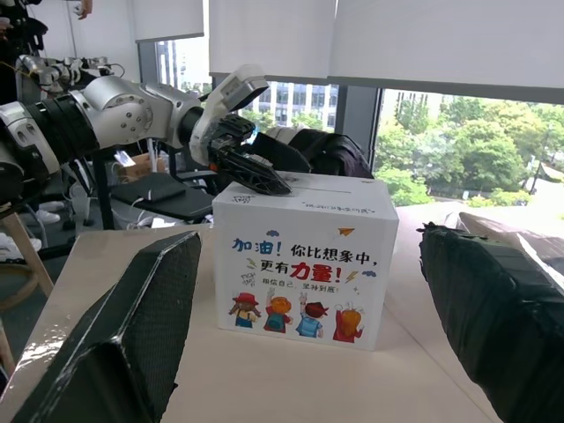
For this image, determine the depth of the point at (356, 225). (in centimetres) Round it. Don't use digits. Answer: Thirty-three centimetres
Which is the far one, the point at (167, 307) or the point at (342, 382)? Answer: The point at (342, 382)
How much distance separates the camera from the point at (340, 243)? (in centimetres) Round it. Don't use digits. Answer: Thirty-three centimetres
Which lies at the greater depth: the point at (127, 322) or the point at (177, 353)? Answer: The point at (177, 353)
